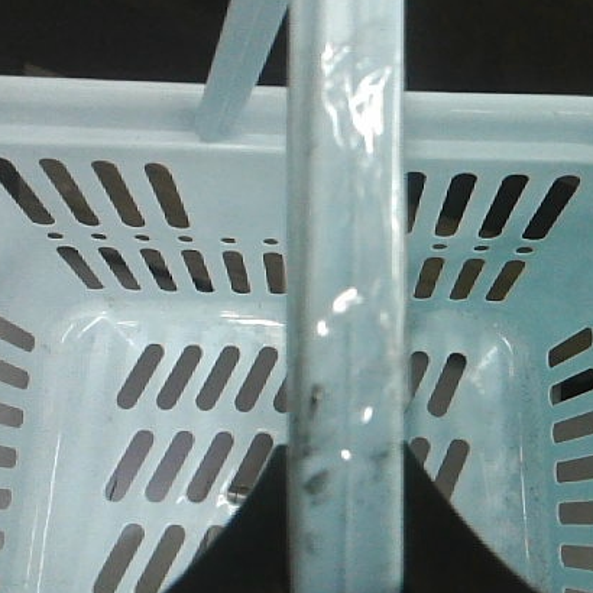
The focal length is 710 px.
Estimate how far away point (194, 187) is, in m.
0.23
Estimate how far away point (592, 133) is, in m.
0.21
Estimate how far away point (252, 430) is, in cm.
32.3
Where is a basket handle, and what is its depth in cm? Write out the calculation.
Location: (243, 74)
Opposite edges: (214, 57), (259, 72)
Size in pixels = √((259 - 214)² + (72 - 57)²) = 47 px
Actual size ≈ 1.2 cm
Depth = focal length · actual size / size in pixels = 710 · 1.2 / 47 = 18.1 cm
